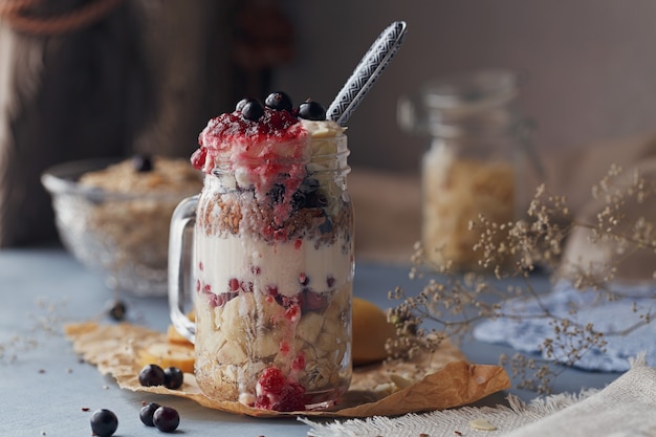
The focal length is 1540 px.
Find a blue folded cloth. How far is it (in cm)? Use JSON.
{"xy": [583, 315], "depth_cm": 94.0}
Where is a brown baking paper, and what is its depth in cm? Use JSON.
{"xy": [361, 397], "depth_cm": 80.5}
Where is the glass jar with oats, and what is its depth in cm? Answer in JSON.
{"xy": [270, 260], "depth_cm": 75.7}
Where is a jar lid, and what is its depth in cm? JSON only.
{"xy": [471, 90], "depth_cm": 119.1}
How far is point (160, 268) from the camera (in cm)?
104.0
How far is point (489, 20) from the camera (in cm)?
129.7
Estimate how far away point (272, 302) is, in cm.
75.9
